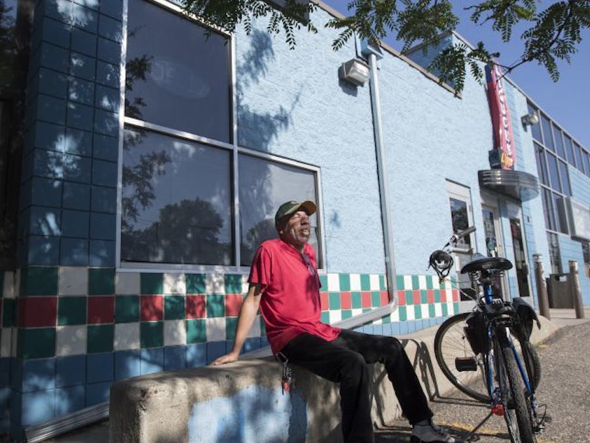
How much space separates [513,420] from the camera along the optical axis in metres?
2.64

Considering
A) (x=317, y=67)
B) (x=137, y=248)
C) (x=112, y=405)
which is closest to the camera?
(x=112, y=405)

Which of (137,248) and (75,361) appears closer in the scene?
(75,361)

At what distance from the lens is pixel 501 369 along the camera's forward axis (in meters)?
2.62

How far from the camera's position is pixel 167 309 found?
3777mm

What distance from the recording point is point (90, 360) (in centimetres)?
322

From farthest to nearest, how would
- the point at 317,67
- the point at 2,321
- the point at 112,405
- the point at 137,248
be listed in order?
the point at 317,67, the point at 137,248, the point at 2,321, the point at 112,405

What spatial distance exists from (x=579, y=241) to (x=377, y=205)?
13184 mm

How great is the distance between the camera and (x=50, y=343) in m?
3.02

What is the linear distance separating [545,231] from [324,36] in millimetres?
9204

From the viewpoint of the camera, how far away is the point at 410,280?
6674mm

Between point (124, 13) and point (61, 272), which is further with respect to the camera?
point (124, 13)

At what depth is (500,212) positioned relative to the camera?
1008 cm

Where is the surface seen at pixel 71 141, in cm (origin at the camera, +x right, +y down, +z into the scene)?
(-180, -64, 341)

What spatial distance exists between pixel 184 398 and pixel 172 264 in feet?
7.05

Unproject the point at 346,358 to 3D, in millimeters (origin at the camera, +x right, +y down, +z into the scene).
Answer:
(269, 733, 2382)

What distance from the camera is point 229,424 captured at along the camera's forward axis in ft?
7.20

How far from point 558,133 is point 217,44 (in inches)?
614

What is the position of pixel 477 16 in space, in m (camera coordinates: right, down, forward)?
(1.34, -1.51, 3.38)

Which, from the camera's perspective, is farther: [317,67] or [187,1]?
[317,67]

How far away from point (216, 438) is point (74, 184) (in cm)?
229

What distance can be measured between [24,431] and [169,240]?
184 centimetres

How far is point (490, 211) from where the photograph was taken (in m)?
9.90
